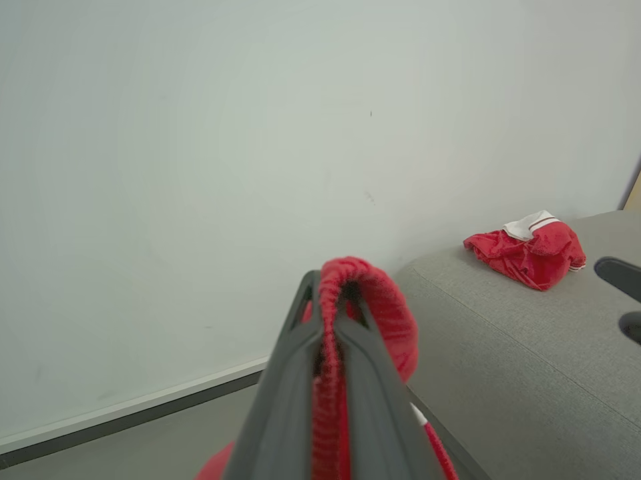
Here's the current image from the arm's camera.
### From where this photo was taken, how far away is the spot at pixel x=278, y=257 (millimeters)?
655 mm.

### From where this photo was taken, how far away is the spot at pixel x=148, y=78 (millimeters)?
446 mm.

### From where this photo was taken, how far away is the spot at pixel x=487, y=380 (millimeters)?
481 mm.

### From where this photo was taken, how far away is the spot at pixel x=111, y=191 (millimeters)?
473 mm.

### From where this photo was taken, how far away is the spot at pixel x=424, y=385 (millimeters)?
598 mm.

